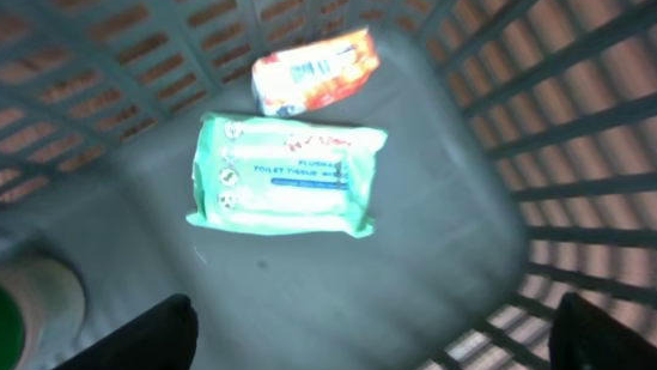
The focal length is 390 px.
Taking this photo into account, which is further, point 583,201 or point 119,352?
point 583,201

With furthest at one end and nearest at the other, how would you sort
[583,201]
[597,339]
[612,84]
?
[583,201], [612,84], [597,339]

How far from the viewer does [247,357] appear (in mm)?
269

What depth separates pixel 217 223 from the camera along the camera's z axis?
0.258 meters

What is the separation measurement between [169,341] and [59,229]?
0.749ft

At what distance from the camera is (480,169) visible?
28.1 centimetres

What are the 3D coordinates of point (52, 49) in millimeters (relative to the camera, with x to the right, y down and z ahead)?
(-109, -53, 158)

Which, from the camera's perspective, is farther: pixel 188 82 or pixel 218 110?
pixel 218 110

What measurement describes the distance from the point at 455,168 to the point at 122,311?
0.826 feet

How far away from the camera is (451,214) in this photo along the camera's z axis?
0.934ft

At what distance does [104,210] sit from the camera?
0.878 ft

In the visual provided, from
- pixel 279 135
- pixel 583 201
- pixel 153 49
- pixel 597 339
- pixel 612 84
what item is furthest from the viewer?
pixel 279 135

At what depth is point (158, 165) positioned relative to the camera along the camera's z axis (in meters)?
0.272

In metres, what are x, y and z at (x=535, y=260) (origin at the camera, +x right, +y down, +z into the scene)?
(0.147, 0.054, 0.268)

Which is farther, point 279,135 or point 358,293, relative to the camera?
point 358,293

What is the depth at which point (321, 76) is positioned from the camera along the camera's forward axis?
0.771 feet

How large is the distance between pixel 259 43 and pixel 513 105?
0.516ft

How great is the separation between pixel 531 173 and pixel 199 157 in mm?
217

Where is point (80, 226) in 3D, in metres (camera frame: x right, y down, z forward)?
(-0.164, 0.028, 0.266)

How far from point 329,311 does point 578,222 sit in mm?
171

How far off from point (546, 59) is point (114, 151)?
0.262 meters

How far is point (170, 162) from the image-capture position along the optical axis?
0.273 m

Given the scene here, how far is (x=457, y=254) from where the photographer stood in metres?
0.282
